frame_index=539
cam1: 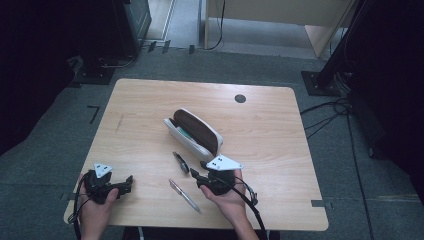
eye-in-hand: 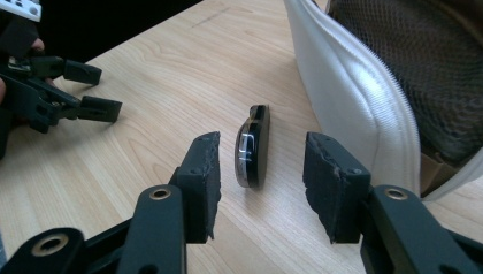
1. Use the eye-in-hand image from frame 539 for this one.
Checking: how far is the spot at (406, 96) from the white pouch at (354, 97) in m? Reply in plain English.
Straight-line distance, the spot at (406, 96) to the white pouch at (354, 97): 0.072 metres.
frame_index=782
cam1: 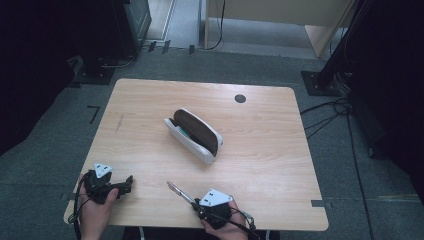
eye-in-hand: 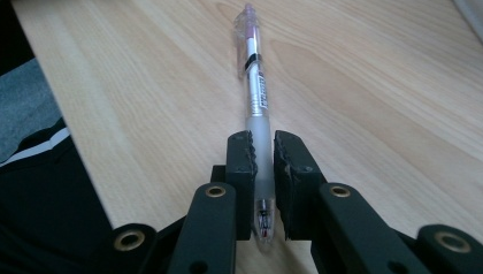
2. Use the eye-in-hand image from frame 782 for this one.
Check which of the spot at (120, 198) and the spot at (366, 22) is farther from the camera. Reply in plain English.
Of the pair the spot at (120, 198) and the spot at (366, 22), the one farther out is the spot at (366, 22).
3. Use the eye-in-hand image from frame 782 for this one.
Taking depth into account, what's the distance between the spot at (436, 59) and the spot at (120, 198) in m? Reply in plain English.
The estimated distance from the spot at (120, 198) to the spot at (436, 59) is 0.179 metres.
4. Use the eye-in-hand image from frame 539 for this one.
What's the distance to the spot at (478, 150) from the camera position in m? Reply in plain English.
The distance from the camera to the spot at (478, 150) is 0.120 metres.
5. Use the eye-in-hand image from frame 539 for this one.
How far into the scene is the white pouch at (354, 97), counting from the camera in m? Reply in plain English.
By my estimate, the white pouch at (354, 97) is 0.112 metres from the camera.
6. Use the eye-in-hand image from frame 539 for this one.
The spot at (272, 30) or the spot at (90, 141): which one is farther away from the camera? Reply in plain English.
When the spot at (272, 30) and the spot at (90, 141) are compared by camera distance, the farther is the spot at (272, 30).
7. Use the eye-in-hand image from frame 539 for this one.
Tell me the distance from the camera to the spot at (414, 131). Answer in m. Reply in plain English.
The spot at (414, 131) is at a depth of 0.108 metres.
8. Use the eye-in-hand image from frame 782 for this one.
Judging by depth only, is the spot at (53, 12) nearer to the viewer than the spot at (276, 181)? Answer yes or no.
No
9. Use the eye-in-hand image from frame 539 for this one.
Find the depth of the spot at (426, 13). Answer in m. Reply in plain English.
By my estimate, the spot at (426, 13) is 0.163 metres from the camera.
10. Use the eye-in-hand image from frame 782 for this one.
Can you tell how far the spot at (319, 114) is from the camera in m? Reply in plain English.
In camera coordinates, the spot at (319, 114) has a depth of 0.126 metres.
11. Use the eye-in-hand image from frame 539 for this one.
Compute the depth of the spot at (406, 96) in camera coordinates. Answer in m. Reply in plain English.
By my estimate, the spot at (406, 96) is 0.158 metres from the camera.
